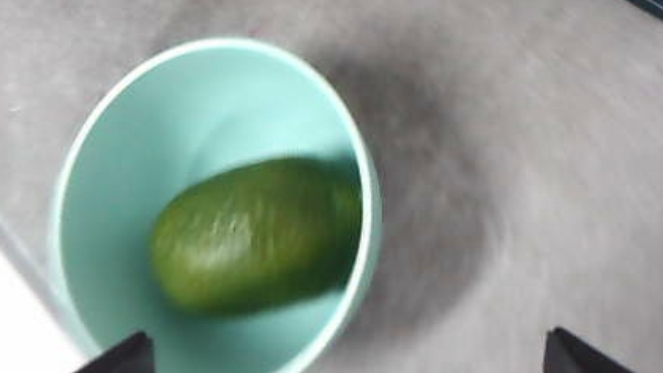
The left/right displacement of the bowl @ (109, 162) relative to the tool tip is 0.089 metres to the left.
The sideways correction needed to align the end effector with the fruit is 0.030 metres to the left.
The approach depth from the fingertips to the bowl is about 0.144 metres.
